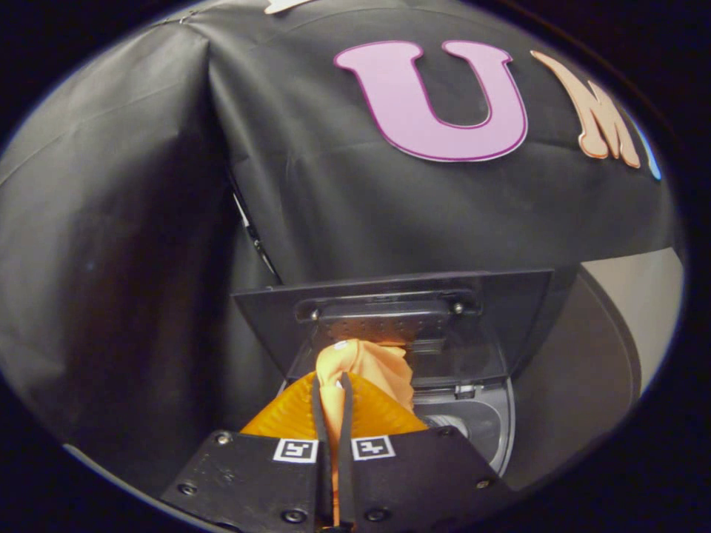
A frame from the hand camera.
Input: Given point x=263, y=298 and point x=263, y=198, return the one closer to the camera.
Output: Point x=263, y=298.
Input: Please tell me whether point x=295, y=131 or point x=172, y=320 is farther from the camera.
Output: Point x=295, y=131.
Input: Depth ordering question: point x=414, y=314 in front of point x=202, y=121 relative to the camera?
Output: Yes.
Input: please estimate depth for point x=419, y=270
Output: 472 mm.
